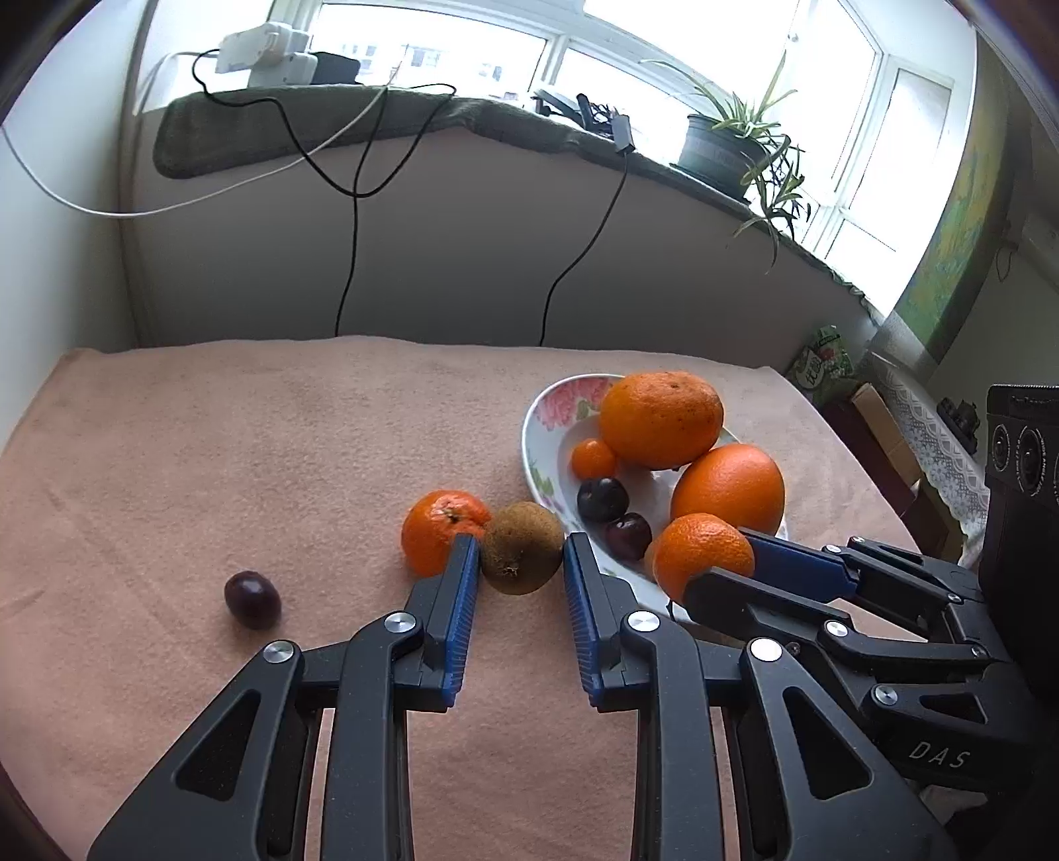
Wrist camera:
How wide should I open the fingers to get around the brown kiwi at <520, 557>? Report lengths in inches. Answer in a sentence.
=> The estimated width of the brown kiwi at <520, 557> is 1.0 in.
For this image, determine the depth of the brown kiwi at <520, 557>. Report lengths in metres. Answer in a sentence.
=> The camera sees the brown kiwi at <520, 557> at a depth of 0.116 m.
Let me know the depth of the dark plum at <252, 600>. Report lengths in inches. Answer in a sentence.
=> The camera sees the dark plum at <252, 600> at a depth of 4.8 in.
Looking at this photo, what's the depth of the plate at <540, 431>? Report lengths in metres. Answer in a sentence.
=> The distance from the camera to the plate at <540, 431> is 0.220 m.
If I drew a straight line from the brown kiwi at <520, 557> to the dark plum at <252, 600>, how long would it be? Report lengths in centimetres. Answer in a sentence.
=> As the crow flies, the brown kiwi at <520, 557> to the dark plum at <252, 600> is 10.6 cm.
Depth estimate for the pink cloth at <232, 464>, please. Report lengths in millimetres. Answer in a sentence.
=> The z-distance from the camera to the pink cloth at <232, 464> is 175 mm.
